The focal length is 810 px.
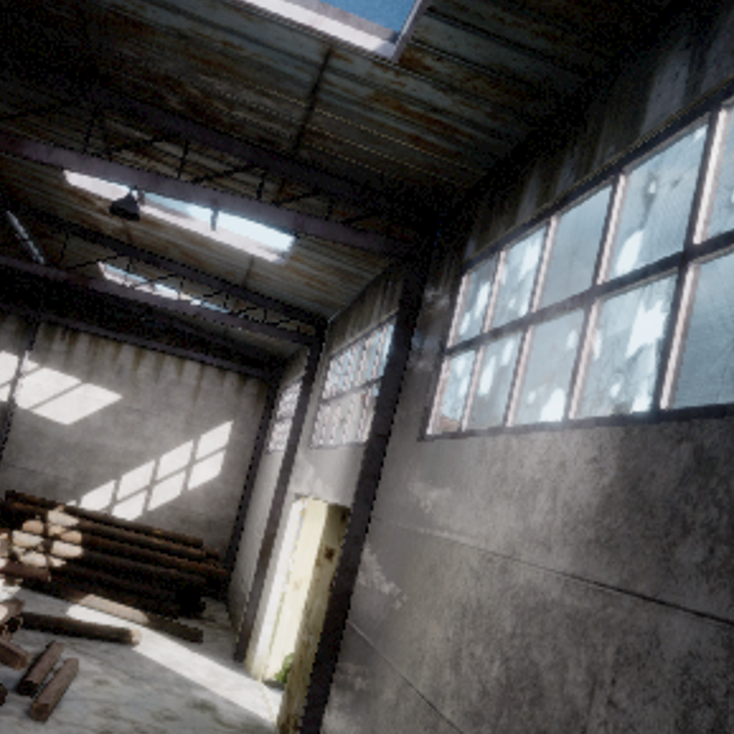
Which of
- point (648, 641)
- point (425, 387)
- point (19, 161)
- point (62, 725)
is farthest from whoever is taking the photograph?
point (19, 161)

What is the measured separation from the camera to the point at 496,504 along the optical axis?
6730 millimetres

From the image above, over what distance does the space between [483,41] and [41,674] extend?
1061 cm

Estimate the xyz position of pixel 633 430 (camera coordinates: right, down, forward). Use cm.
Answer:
(151, 38, 511)

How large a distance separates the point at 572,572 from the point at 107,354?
72.6ft

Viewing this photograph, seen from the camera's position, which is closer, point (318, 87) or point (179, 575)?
point (318, 87)

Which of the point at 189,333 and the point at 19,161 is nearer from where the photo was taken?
the point at 19,161

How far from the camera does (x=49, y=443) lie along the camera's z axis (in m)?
24.4

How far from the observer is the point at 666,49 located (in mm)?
6121

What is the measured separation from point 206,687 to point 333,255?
8261 millimetres

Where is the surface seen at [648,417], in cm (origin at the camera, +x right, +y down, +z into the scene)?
(160, 31, 512)

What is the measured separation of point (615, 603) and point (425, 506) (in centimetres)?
375

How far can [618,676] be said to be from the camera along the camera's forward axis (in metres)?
4.55

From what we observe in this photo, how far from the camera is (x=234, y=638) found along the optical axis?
19.9 m

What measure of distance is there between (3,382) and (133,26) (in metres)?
18.6

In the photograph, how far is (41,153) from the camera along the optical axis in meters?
9.97

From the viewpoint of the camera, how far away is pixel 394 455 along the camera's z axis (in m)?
10.1

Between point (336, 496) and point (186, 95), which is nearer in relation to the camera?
point (186, 95)

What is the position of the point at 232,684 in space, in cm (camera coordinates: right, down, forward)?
(-269, 620, 1543)

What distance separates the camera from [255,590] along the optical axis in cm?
1773

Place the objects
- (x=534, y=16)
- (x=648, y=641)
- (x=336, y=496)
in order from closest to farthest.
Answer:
(x=648, y=641), (x=534, y=16), (x=336, y=496)

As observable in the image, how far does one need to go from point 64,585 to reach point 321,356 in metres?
8.77

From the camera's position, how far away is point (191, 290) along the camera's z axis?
2055 cm
